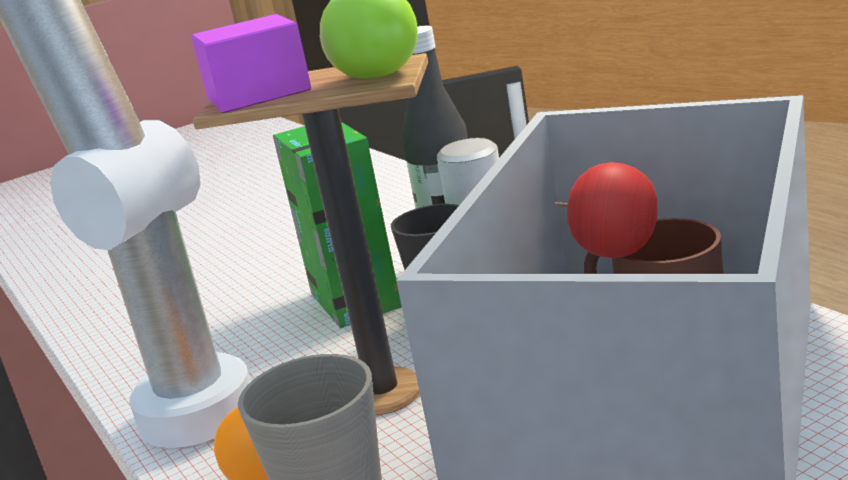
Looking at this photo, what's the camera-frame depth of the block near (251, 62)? ~66.2 cm
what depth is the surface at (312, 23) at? ~265.2 cm
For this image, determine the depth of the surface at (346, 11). ~64.7 cm
